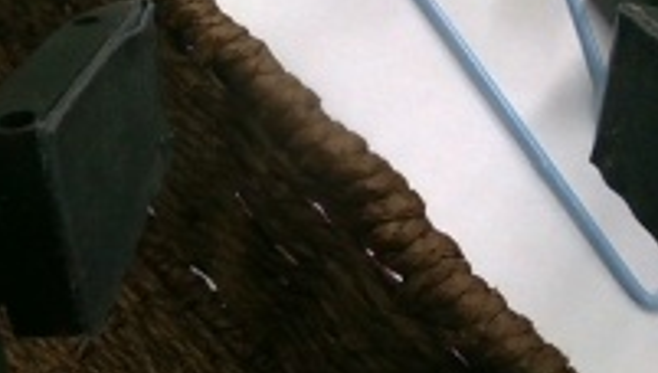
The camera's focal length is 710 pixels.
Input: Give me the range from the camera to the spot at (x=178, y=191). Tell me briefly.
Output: It's about 17.5 centimeters away.
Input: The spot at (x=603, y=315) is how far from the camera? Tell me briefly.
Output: Depth: 24.5 centimeters.
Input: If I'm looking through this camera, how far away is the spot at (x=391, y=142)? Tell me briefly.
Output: It's 25.3 centimeters away.
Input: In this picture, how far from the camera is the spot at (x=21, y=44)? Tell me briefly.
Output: I'd say 21.9 centimeters.
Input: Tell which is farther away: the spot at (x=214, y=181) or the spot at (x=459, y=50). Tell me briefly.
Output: The spot at (x=459, y=50).
